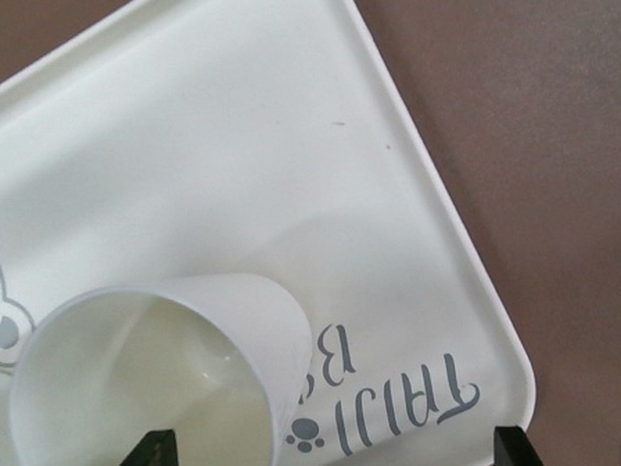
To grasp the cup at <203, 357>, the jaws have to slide left.
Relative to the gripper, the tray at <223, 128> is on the left.
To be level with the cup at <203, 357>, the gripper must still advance 6 centimetres.
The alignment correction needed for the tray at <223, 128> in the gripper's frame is 5 centimetres left and 10 centimetres up.
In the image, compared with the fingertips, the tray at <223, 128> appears higher.
